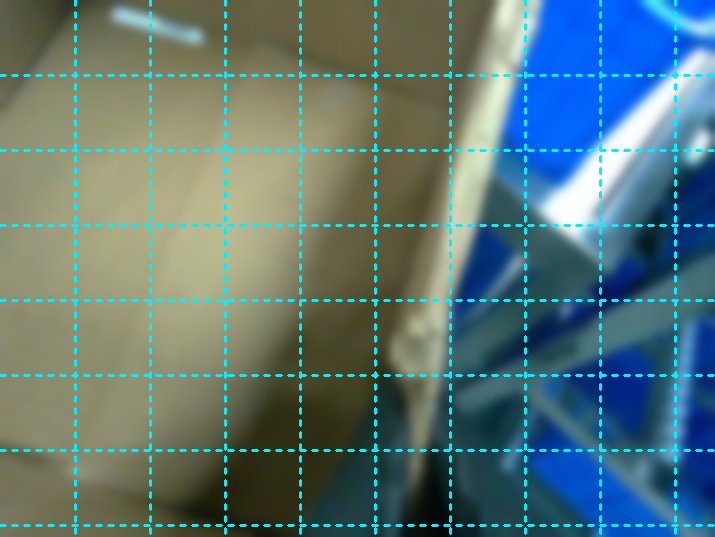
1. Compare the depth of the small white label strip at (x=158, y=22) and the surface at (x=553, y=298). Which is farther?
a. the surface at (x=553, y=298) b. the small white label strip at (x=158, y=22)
a. the surface at (x=553, y=298)
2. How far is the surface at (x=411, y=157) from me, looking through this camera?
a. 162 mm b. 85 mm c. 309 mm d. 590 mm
c. 309 mm
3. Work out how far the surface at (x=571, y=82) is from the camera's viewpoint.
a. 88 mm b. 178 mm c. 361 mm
c. 361 mm
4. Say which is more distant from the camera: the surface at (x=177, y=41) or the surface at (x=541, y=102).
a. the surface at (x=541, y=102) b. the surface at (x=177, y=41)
a. the surface at (x=541, y=102)
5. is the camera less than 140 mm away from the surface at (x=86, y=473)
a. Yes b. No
b. No
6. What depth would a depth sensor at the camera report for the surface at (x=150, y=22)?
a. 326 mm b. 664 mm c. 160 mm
a. 326 mm
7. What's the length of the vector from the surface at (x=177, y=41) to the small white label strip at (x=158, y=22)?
22 mm.
